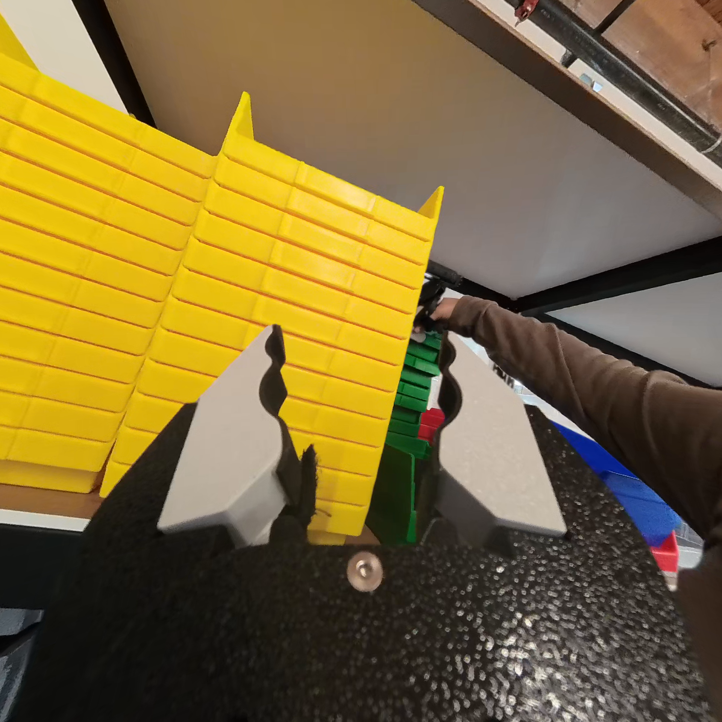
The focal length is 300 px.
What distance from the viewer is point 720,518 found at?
278mm

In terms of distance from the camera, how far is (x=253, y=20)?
0.436 metres

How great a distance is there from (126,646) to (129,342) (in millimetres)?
290

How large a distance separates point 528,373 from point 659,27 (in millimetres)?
1969

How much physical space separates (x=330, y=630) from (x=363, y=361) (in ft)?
0.776

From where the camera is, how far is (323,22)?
411 millimetres

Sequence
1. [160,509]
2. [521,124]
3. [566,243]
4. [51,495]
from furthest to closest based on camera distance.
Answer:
[566,243] → [521,124] → [51,495] → [160,509]

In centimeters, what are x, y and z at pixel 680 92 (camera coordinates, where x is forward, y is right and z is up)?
(150.2, 158.2, 133.0)

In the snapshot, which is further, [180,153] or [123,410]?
[180,153]

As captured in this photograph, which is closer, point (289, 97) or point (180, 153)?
point (180, 153)

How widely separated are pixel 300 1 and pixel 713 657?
30.53 inches

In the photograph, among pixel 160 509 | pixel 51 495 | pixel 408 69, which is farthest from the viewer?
pixel 408 69

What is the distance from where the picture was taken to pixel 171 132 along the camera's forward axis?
2.385 ft

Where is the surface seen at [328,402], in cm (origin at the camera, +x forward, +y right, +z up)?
(26.5, -2.9, -3.6)

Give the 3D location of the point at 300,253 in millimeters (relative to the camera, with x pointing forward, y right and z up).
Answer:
(268, -53, 95)

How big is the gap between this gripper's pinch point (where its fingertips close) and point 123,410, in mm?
244

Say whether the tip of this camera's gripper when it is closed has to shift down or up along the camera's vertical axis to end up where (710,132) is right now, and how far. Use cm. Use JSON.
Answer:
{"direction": "up", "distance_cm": 93.0}

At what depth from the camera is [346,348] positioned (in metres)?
0.273

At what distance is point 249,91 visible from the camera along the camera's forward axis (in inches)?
21.70

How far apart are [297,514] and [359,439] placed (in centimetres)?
7.8

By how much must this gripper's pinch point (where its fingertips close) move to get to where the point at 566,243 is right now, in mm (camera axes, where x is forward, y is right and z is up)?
(582, 497, 271)

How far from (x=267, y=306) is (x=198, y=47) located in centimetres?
56.4

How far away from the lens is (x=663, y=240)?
0.655 m

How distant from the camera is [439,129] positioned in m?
0.520

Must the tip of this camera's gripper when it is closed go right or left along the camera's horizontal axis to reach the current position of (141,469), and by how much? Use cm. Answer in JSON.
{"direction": "left", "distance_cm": 5.1}

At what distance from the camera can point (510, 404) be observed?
0.295ft

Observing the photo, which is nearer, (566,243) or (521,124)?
(521,124)
